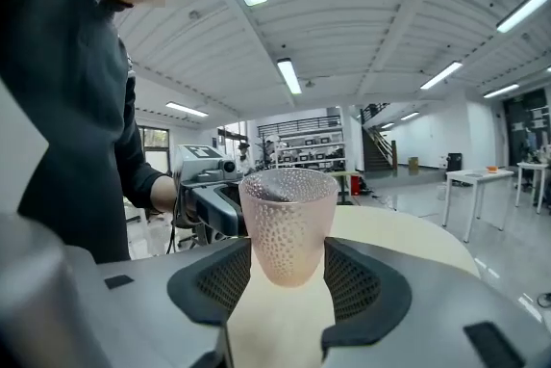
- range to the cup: 9.3 cm
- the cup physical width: 6.2 cm
